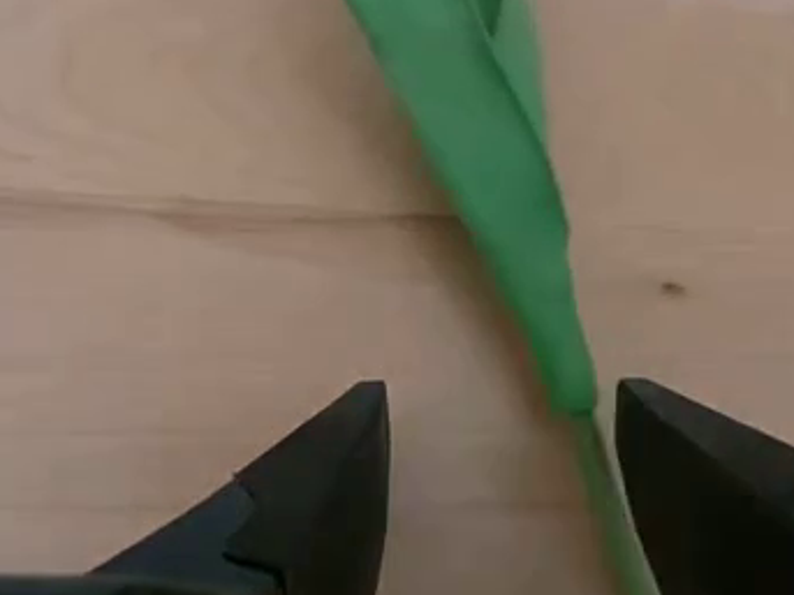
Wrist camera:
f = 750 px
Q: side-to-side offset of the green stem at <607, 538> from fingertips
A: right by 1.8cm
